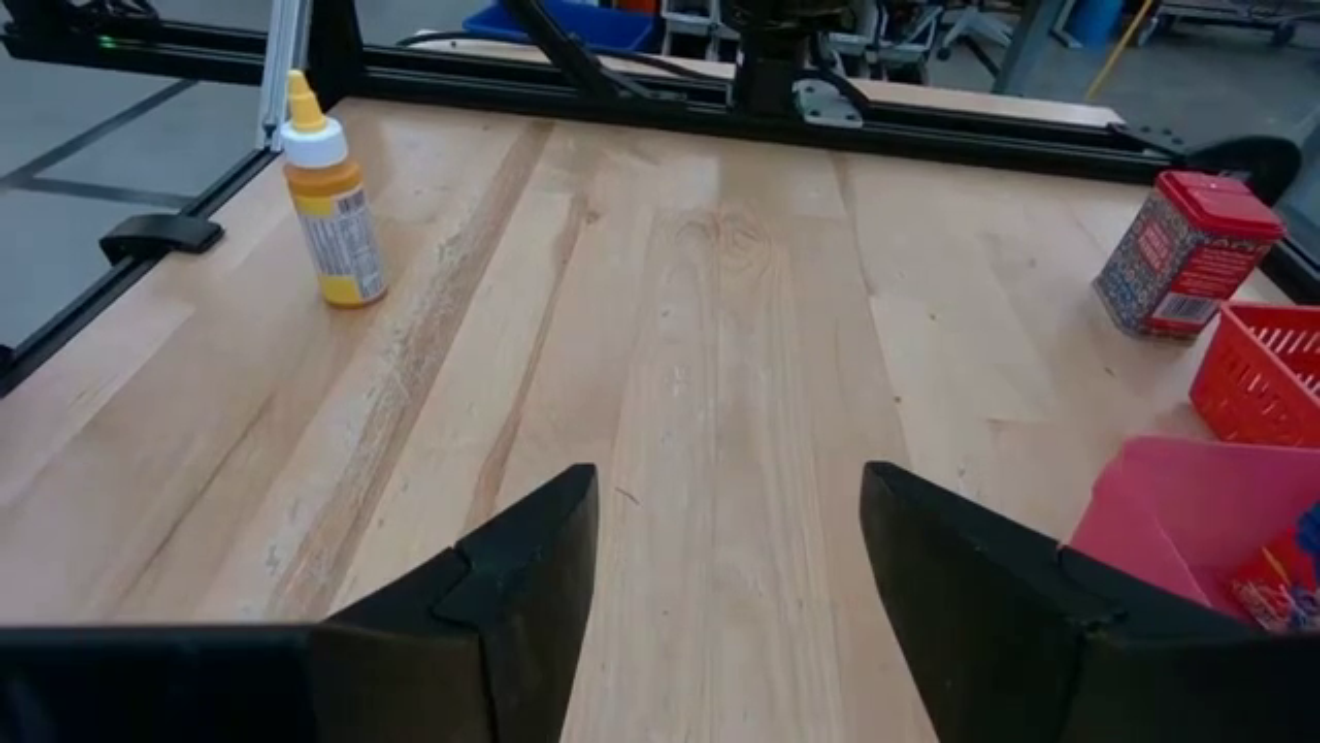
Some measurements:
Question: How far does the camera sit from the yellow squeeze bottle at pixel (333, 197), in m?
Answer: 0.322

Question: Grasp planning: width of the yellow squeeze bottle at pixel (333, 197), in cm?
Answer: 3.5

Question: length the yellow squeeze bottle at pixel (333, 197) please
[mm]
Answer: 118

